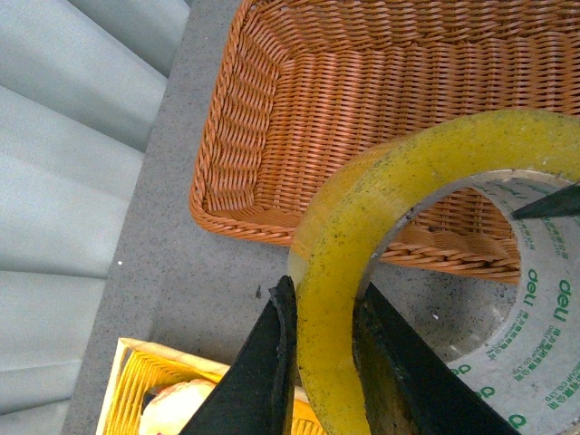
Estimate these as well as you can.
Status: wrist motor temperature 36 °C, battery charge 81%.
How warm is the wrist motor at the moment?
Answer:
The wrist motor is at 36 °C.
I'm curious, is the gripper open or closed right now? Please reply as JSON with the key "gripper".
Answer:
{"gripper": "closed"}
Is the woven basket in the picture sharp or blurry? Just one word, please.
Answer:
Sharp
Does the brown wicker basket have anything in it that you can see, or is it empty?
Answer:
It looks empty
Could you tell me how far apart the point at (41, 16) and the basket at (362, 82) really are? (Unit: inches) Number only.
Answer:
12.6
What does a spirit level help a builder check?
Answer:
It helps a builder check whether a surface is perfectly horizontal or vertical.
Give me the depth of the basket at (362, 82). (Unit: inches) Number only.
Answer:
13.7
